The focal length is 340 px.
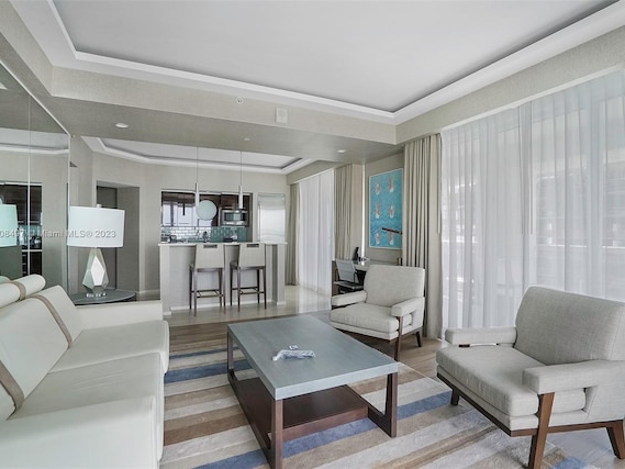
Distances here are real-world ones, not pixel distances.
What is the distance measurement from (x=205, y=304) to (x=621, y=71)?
5.64m

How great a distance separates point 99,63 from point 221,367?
111 inches

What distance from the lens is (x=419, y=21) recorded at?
7.81 ft

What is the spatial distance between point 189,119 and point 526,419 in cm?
360

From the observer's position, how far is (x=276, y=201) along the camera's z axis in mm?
8161

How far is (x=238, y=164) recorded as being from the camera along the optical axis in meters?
7.42

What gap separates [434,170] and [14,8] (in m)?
3.77

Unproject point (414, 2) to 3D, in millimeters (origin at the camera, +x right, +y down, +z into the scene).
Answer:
(673, -1519, 2188)

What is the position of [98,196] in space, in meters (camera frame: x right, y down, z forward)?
(-4.29, -0.77, 6.99)

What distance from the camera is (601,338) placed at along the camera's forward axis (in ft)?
5.86

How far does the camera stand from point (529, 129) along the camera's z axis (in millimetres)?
2943

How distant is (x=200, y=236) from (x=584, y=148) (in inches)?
279

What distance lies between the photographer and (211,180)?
746cm

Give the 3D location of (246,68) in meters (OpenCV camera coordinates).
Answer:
(-0.60, -1.52, 3.12)

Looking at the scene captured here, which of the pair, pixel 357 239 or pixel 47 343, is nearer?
pixel 47 343

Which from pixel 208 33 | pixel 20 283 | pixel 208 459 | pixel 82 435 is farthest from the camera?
pixel 208 33

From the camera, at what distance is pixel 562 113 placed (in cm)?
269

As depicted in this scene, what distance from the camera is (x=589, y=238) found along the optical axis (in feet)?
8.23

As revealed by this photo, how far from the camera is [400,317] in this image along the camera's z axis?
3134 mm

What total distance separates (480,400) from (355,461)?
0.78m

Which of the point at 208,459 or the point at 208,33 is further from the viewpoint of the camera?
the point at 208,33

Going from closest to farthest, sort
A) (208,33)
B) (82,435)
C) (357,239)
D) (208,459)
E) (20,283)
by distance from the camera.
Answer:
(82,435), (208,459), (20,283), (208,33), (357,239)
